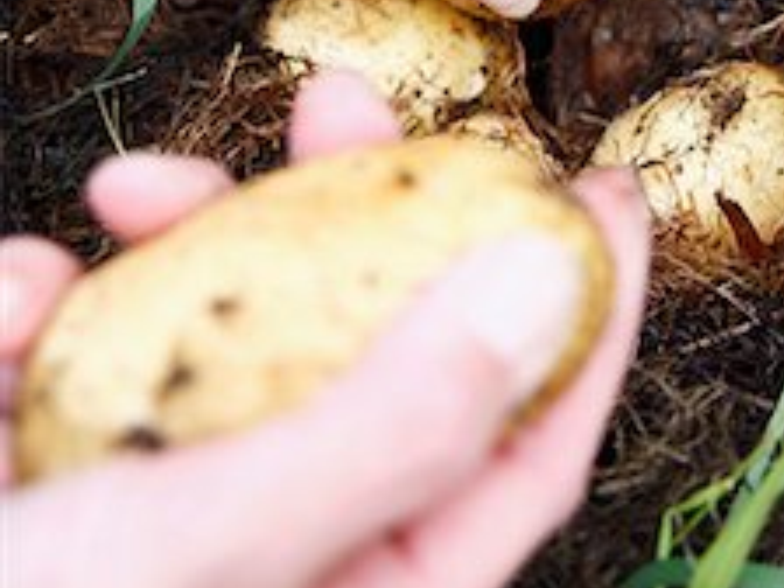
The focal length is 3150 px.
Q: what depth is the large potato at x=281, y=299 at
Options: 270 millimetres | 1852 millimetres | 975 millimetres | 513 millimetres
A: 513 millimetres
